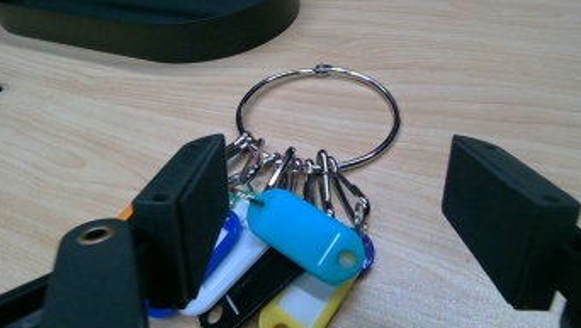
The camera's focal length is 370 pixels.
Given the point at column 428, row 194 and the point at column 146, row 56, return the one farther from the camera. The point at column 146, row 56, by depth.
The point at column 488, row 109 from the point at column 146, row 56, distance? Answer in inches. Roughly 8.9 inches.
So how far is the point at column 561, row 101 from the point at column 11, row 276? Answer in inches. It's about 11.0 inches.
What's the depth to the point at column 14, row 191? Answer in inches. Roughly 7.6 inches from the viewpoint.
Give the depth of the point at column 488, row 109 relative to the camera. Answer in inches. 7.7 inches or so.
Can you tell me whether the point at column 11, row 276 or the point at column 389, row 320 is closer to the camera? The point at column 389, row 320, it seems.
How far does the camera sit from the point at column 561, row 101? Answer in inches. It's about 7.7 inches away.
